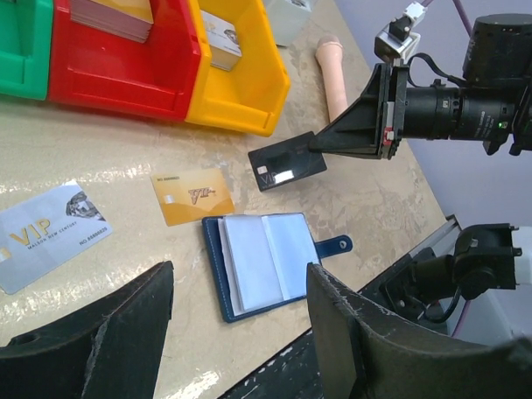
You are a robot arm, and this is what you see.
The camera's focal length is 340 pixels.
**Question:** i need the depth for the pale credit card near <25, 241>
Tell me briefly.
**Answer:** Depth: 24.2cm.

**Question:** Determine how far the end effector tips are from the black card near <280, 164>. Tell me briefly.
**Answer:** About 28.0cm.

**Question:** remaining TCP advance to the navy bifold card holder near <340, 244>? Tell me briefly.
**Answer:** Estimated 16.7cm.

